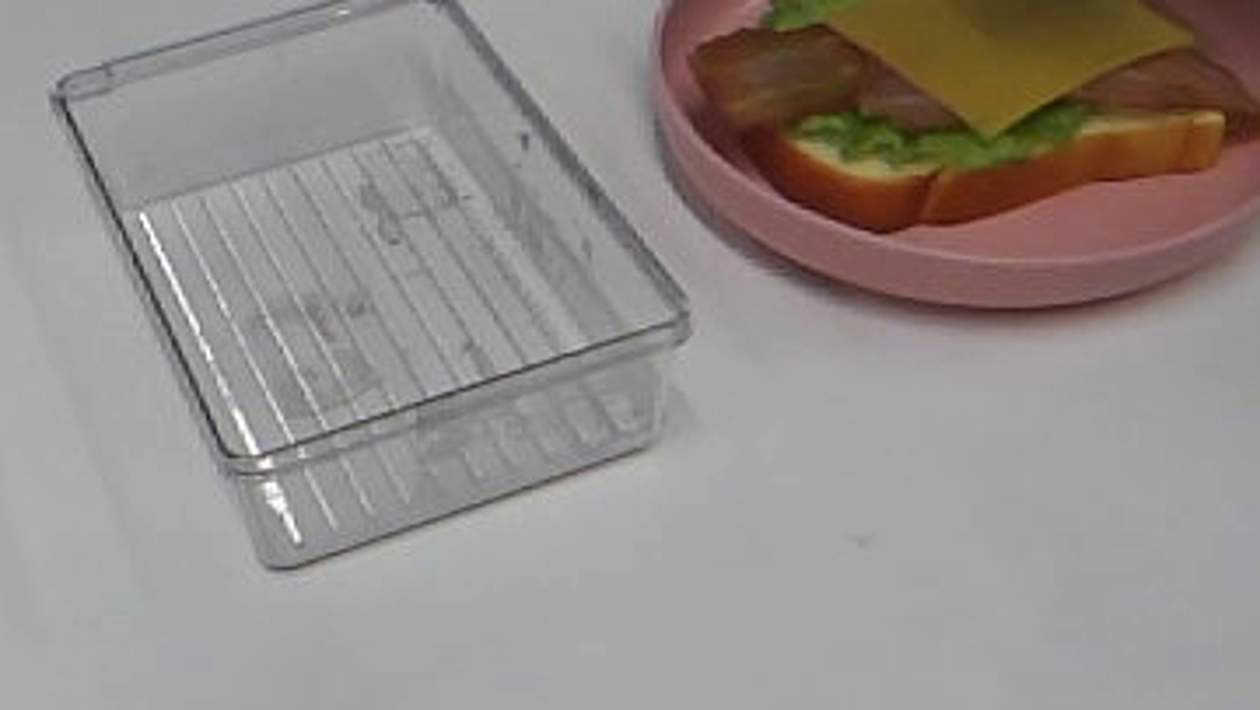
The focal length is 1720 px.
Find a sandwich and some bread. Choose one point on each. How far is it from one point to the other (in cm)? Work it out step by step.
Sandwich: at (908, 92), depth ≈ 54.3 cm
Bread: at (883, 197), depth ≈ 53.5 cm
Offset in the image plane ≈ 3.6 cm
Depth offset = 54.3 - 53.5 = 0.8 cm
Total distance = sqrt(offset in the image plane^2 + depth offset^2) = sqrt(3.6^2 + 0.8^2) = 3.7 cm
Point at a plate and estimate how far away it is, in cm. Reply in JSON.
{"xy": [1111, 239], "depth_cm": 53.7}
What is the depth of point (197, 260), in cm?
56.1
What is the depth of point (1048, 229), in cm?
54.1
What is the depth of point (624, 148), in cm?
58.8
